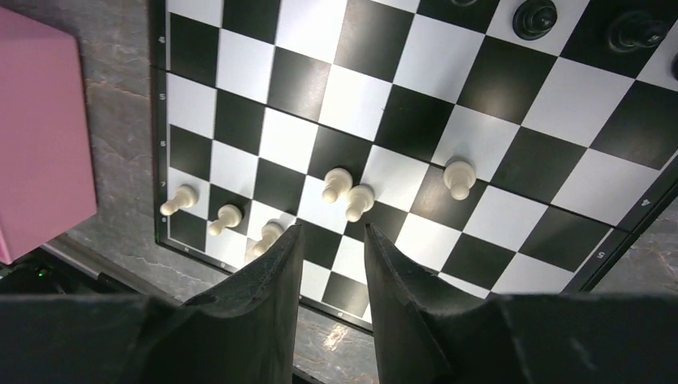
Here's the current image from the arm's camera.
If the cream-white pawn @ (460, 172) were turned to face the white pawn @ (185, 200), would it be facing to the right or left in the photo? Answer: left
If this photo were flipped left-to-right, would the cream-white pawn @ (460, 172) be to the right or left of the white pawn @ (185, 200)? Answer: left
